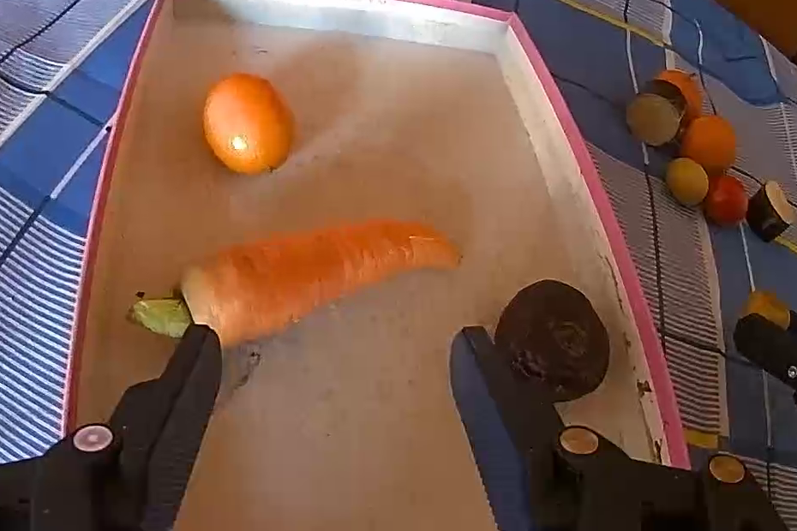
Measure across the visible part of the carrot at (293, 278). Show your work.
True size ≈ 2.6 cm
Opposite edges: (277, 234), (307, 314)
Apparent size = √((307 − 277)² + (314 − 234)²) = 85 px
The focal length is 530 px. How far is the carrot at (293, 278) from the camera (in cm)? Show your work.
Depth = focal length × true size ÷ apparent size = 530 × 2.6 ÷ 85 = 16.2 cm
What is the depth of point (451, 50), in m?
0.281
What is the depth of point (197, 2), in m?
0.250
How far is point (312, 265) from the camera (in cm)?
15.7
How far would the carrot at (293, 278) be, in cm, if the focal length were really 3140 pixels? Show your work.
Depth = focal length × true size ÷ apparent size = 3140 × 2.6 ÷ 85 = 96.0 cm
